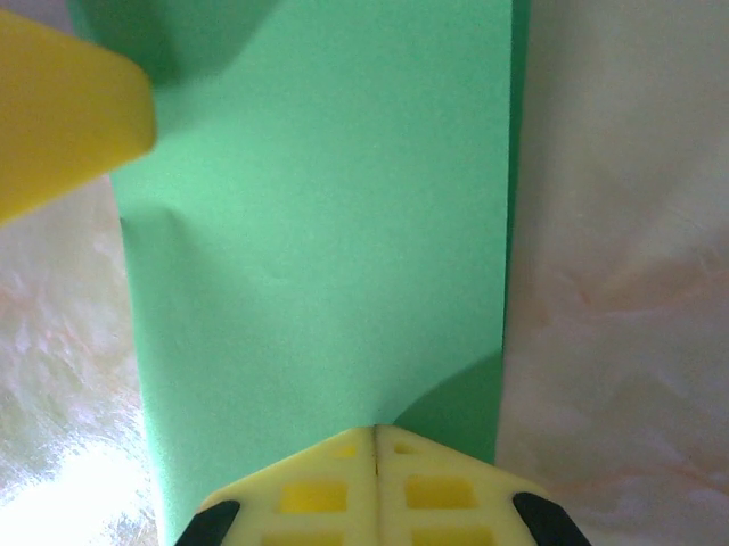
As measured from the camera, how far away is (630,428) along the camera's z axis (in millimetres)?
70

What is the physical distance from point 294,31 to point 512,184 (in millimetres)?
48

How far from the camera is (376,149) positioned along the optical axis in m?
0.078

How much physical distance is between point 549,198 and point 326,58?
45mm

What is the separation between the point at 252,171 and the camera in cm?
9.1

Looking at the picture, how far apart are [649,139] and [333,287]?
0.190ft

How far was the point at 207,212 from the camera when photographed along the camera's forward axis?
10.0cm

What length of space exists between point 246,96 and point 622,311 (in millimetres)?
78

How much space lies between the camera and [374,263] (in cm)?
8.3

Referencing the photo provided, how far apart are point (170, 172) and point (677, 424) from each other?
0.360 feet

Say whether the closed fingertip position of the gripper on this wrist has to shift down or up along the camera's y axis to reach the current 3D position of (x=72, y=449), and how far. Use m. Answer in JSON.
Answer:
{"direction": "down", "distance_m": 0.030}

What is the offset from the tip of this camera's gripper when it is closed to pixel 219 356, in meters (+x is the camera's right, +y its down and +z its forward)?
(-0.039, -0.016, 0.017)

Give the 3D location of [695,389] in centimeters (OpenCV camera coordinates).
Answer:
(4.9, 1.7, 6.5)

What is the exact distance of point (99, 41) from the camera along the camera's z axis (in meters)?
0.103

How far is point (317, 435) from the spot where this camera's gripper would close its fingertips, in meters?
0.016

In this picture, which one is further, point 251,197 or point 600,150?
point 251,197

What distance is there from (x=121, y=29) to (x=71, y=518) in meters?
0.187

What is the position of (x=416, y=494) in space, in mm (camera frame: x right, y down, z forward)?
(8, 36, 72)

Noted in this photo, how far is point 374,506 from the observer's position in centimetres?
6.2

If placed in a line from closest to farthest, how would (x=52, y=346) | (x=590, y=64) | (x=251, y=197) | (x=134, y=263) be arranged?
(x=590, y=64) < (x=251, y=197) < (x=134, y=263) < (x=52, y=346)

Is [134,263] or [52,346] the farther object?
[52,346]

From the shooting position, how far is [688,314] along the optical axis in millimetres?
63

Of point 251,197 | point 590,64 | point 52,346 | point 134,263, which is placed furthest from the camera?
point 52,346

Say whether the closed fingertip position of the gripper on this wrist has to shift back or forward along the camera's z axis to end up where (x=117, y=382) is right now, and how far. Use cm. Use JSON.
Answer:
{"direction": "forward", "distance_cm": 4.7}

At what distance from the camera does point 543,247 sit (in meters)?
0.071

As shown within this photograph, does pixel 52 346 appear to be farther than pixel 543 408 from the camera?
Yes

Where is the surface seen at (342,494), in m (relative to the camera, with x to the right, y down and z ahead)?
(-0.004, 0.036, 0.072)
